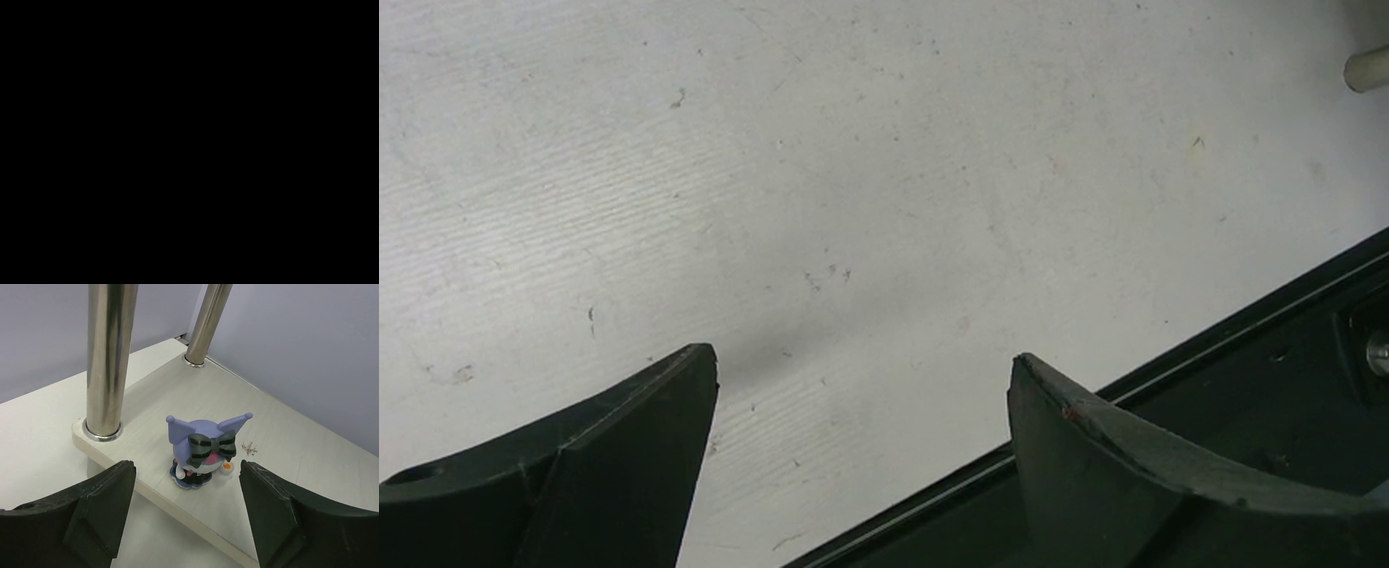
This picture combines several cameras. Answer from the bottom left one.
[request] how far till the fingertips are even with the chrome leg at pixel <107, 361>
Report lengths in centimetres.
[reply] 3.5 cm
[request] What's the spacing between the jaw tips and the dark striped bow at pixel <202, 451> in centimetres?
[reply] 2.0 cm
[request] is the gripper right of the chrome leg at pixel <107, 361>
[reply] yes
